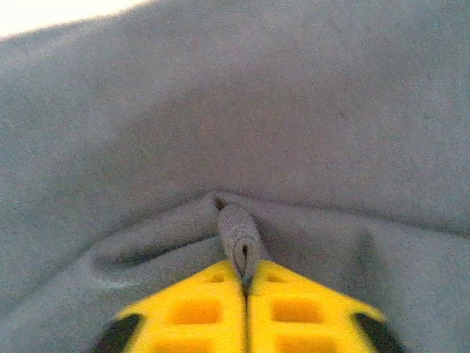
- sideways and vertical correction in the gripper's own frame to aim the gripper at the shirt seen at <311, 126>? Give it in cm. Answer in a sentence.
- In gripper coordinates, pointing the fingers straight at the shirt seen at <311, 126> calls for a shift of 2.3 cm to the right and 3.2 cm up.
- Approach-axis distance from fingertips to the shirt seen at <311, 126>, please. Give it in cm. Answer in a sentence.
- The approach-axis offset between the TCP and the shirt seen at <311, 126> is 4.0 cm.
